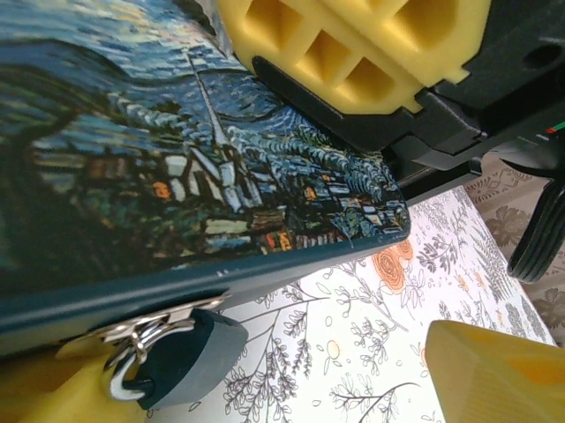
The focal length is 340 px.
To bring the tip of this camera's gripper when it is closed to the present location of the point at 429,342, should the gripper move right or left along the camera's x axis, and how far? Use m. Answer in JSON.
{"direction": "right", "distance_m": 0.038}

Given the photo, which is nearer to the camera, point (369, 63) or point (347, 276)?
point (369, 63)

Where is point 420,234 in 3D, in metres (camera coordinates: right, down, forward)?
(0.124, 0.021, 0.314)

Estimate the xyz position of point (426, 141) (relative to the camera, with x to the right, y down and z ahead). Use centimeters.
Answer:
(3.4, -1.7, 8.3)

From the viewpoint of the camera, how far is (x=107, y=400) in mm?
71

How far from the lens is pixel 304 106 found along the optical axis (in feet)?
0.276

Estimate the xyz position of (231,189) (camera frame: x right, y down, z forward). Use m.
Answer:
(-0.009, -0.004, 0.060)

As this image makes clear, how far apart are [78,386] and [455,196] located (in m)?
0.482

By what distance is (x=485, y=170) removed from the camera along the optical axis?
0.536m

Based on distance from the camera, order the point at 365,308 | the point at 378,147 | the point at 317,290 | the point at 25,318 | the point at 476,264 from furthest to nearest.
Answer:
the point at 476,264 → the point at 365,308 → the point at 317,290 → the point at 378,147 → the point at 25,318

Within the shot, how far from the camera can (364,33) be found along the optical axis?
65 mm

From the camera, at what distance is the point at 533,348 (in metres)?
0.072

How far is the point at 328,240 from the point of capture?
0.241 ft

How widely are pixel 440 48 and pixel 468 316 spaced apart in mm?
306

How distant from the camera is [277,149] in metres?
0.074

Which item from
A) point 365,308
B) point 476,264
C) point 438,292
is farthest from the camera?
point 476,264

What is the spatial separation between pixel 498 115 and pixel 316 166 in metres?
0.043

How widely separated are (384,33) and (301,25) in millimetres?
16

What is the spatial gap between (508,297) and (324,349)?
0.372 metres

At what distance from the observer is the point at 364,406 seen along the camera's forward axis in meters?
0.165

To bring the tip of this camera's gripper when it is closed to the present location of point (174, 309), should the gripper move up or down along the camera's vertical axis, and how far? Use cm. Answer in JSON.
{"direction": "up", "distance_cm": 1.9}

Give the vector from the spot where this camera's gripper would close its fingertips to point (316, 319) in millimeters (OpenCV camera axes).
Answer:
(14, 19, 76)

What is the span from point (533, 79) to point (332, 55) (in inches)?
1.68

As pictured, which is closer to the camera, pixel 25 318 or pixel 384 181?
pixel 25 318

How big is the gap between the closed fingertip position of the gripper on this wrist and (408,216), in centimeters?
5.1

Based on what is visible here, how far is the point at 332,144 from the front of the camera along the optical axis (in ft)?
0.305

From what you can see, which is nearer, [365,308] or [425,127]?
[425,127]
